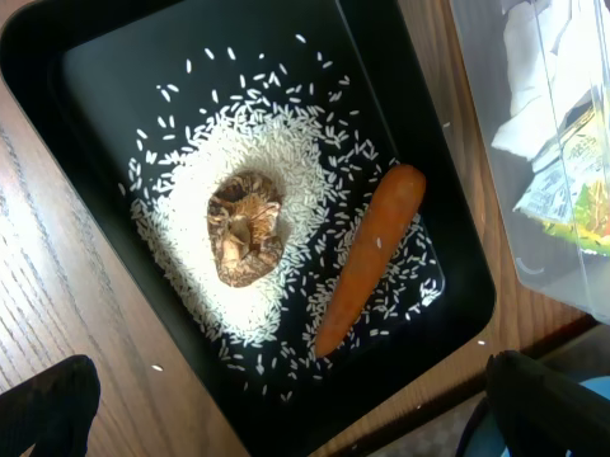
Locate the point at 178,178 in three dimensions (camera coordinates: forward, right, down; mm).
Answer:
(231, -71, -28)

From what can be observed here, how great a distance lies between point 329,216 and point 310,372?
10.9cm

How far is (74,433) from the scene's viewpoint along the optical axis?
84mm

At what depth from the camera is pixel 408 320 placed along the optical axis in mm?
305

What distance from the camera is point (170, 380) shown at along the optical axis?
254 mm

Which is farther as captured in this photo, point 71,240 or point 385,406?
point 385,406

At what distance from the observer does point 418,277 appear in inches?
11.87

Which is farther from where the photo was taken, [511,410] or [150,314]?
[150,314]

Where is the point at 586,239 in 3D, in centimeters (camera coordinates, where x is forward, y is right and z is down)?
(25.7, 17.3, 0.7)

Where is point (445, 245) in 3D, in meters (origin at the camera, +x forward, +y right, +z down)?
(0.290, 0.098, 0.012)

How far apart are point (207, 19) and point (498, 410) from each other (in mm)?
224

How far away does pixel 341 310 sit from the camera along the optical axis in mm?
264

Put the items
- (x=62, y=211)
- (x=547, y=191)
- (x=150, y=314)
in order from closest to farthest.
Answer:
(x=62, y=211) < (x=150, y=314) < (x=547, y=191)

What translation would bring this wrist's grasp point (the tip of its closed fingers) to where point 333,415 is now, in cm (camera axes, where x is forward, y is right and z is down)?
(17.5, 2.2, 8.9)

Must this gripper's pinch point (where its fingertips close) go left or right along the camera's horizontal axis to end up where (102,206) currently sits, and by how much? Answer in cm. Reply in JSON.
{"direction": "left", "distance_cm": 10.5}

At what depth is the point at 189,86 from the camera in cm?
22.5

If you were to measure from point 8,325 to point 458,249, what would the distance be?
276 mm

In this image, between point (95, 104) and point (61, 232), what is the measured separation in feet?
0.233

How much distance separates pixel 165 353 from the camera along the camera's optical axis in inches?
9.84

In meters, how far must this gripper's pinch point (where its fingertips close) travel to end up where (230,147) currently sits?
0.168

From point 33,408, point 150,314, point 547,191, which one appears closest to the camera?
point 33,408

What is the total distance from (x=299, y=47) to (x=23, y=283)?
203mm

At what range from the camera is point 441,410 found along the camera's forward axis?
1.094 feet

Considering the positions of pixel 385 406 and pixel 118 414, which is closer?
pixel 118 414

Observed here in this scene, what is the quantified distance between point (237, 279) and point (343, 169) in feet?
0.320

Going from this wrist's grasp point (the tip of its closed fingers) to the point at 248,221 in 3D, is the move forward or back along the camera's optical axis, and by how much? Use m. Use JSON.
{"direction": "forward", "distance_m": 0.135}

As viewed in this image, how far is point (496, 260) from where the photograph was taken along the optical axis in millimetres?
327
